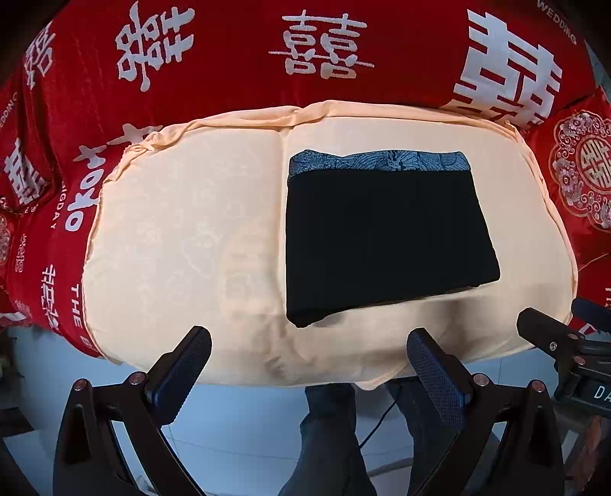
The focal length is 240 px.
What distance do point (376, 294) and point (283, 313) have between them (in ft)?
0.480

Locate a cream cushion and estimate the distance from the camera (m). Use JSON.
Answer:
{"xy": [183, 237], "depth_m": 0.349}

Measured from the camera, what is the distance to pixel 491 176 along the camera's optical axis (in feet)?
1.079

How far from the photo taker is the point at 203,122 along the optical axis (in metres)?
0.394

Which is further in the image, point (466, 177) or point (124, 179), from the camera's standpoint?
point (124, 179)

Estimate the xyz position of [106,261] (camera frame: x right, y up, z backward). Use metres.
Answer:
(-0.411, -0.001, -0.352)

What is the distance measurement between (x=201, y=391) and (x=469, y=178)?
3.587 ft

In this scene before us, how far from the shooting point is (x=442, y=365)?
7.5cm

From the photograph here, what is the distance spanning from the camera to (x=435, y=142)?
1.170 feet

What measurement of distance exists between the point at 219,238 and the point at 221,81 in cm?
30.6

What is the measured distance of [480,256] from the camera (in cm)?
23.4

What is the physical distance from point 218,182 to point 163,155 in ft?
0.578

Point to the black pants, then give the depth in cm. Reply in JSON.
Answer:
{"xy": [382, 244], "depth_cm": 24.7}

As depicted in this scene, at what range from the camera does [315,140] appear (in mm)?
388

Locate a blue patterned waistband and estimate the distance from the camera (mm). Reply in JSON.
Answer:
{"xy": [377, 163], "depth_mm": 270}

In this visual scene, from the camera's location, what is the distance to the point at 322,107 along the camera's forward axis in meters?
0.384

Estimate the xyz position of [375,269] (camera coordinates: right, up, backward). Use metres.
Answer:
(0.074, -0.009, -0.244)

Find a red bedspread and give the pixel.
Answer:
(228, 57)

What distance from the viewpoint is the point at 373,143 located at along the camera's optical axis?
0.367 m

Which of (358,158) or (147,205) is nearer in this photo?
(358,158)

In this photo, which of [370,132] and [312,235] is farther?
[370,132]
